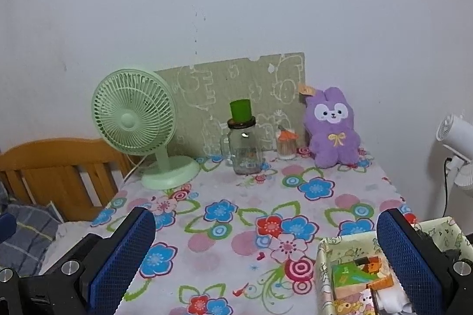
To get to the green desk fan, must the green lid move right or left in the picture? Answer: Left
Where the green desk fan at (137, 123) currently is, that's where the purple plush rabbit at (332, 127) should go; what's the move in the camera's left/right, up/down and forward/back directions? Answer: Left: 45.0 cm, then up: 0.8 cm, then back: 12.1 cm
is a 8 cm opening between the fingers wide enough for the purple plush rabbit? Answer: No
